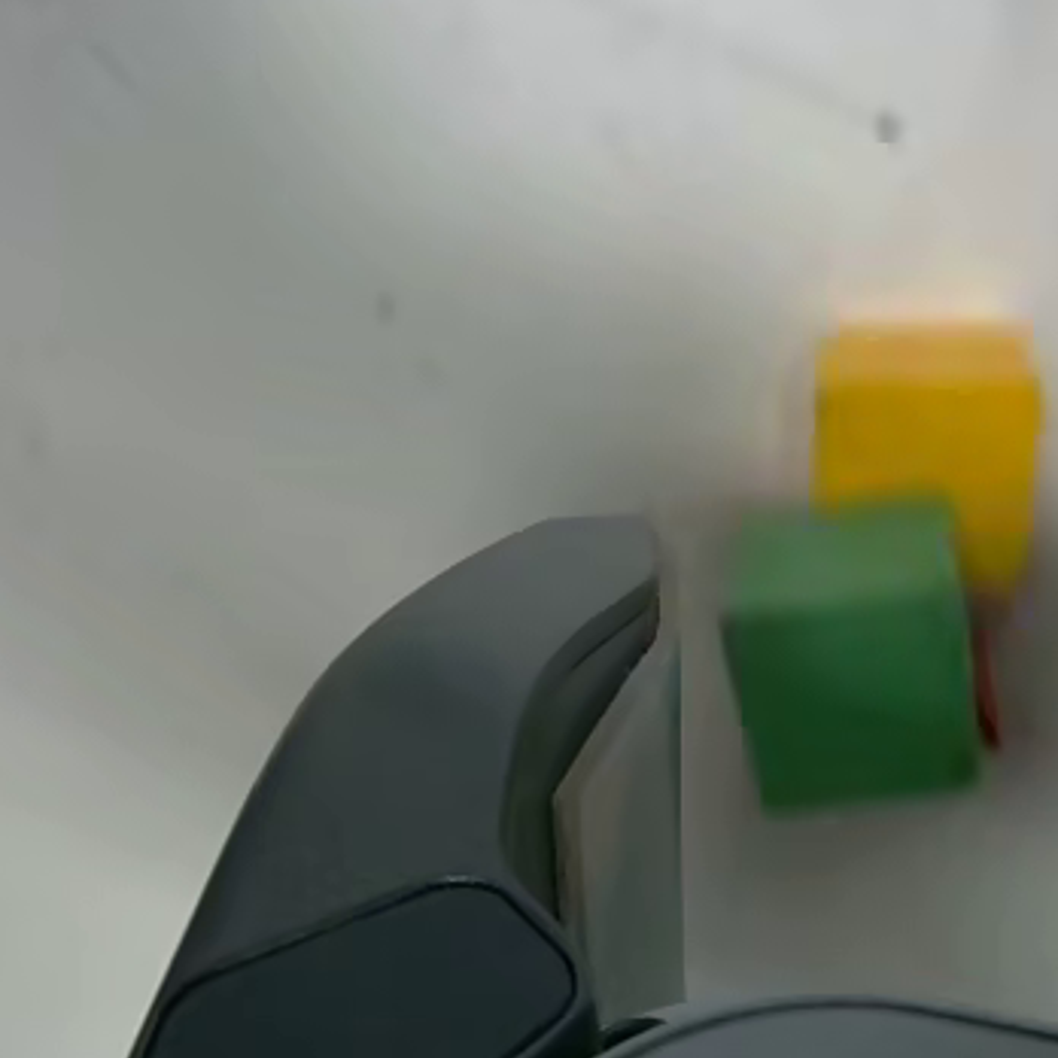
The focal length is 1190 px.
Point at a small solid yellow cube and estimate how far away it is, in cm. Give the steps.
Pixel: (925, 424)
Opposite edges: (812, 454), (1034, 462)
Apparent size = sqrt((1034 - 812)**2 + (462 - 454)**2) = 222 px
True size ~ 4.3 cm
Distance = focal length * true size / apparent size = 1190 * 4.3 / 222 = 23.0 cm
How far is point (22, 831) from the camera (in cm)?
34.6
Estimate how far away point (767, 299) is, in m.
0.244
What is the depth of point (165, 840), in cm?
34.0
